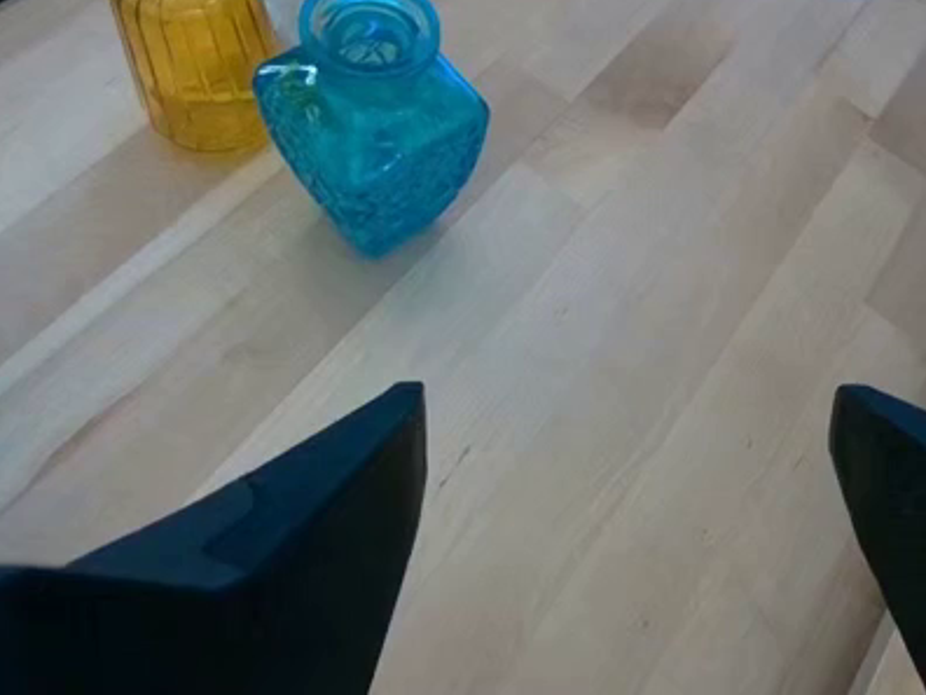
Prompt: Would a rightward motion of the gripper carry it toward the squarish blue vase near [372, 115]? Return a boolean.
Response: False

Prompt: Relative to the gripper, is the ribbed yellow vase near [185, 22] positioned on the left or the right in this image?
Response: Left

Prompt: So the gripper's too close to the squarish blue vase near [372, 115] — which way should it move in the image, up or down?
Response: Down

